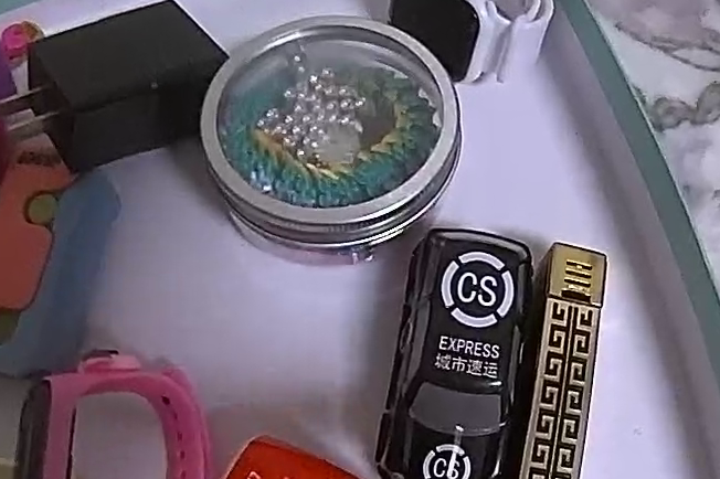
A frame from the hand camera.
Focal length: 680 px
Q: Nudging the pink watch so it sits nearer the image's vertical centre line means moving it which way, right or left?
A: right
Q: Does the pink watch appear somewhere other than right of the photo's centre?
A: yes
